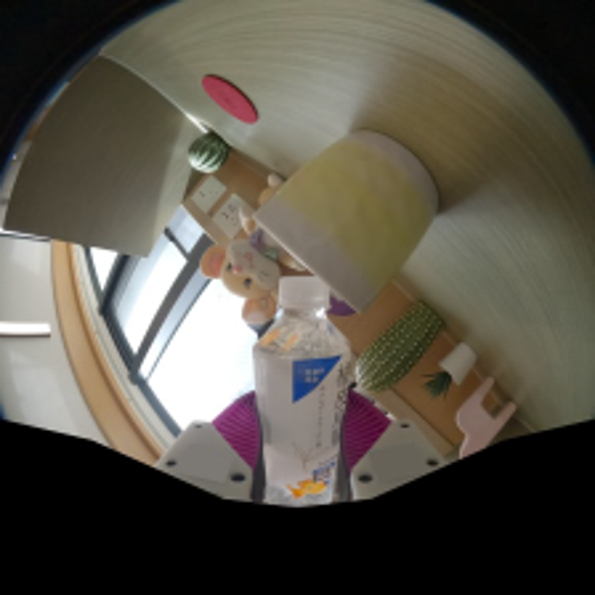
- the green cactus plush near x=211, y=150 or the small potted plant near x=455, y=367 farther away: the green cactus plush
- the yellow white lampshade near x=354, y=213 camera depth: 108 mm
